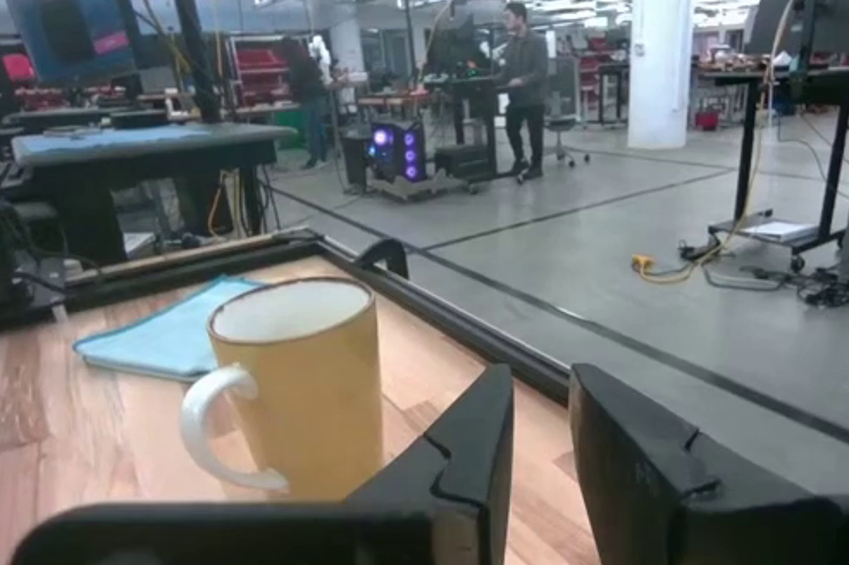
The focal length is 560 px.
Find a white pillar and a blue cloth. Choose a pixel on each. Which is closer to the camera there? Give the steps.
White pillar: pixel (658, 42), depth: about 502.2 cm
Blue cloth: pixel (161, 347), depth: about 53.6 cm
Depths: 53.6 < 502.2
Answer: blue cloth
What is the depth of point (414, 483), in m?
0.061
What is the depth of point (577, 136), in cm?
607.2
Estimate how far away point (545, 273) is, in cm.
301.3
